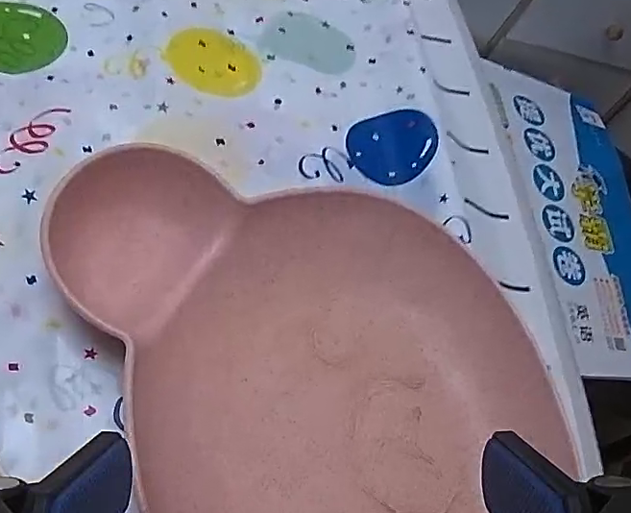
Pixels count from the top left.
Input: Depth-wise, point x=68, y=438 or point x=28, y=162: which comes first?
A) point x=68, y=438
B) point x=28, y=162
Output: A) point x=68, y=438
Input: Which lies at a shorter distance from the camera: point x=473, y=216 or point x=52, y=157?
A) point x=473, y=216
B) point x=52, y=157
Output: B) point x=52, y=157
Input: Depth to point x=468, y=439, please.
A) 555 mm
B) 1193 mm
C) 2567 mm
D) 258 mm
Output: D) 258 mm
Input: Has point x=303, y=353 got more than 330 mm of space between it and the camera?
A) Yes
B) No
Output: B) No
Input: Point x=12, y=270: less than 100 mm from camera?
A) Yes
B) No
Output: B) No
